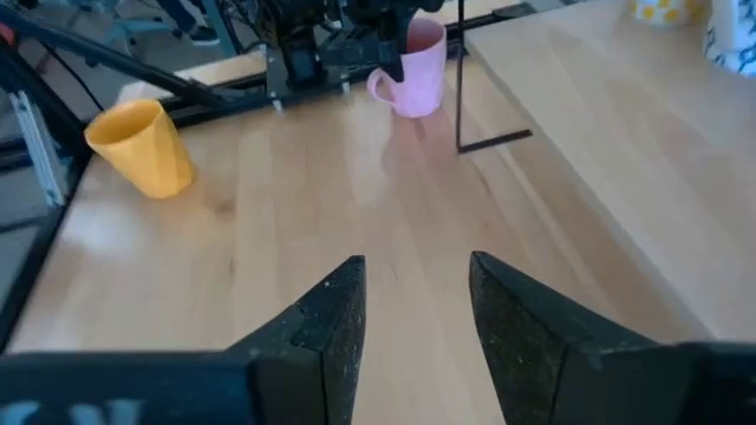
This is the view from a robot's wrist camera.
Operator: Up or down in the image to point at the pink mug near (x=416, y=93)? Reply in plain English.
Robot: For the jaws to point directly at the pink mug near (x=416, y=93), the camera frame direction is up.
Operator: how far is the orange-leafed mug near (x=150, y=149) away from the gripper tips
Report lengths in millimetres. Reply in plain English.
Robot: The gap from the gripper tips to the orange-leafed mug near (x=150, y=149) is around 427 mm.
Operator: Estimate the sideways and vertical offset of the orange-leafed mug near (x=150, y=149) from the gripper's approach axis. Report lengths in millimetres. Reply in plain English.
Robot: Aligning the claw with the orange-leafed mug near (x=150, y=149) in the end effector's frame takes 268 mm left and 29 mm down.
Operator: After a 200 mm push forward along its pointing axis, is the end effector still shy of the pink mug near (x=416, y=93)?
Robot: yes
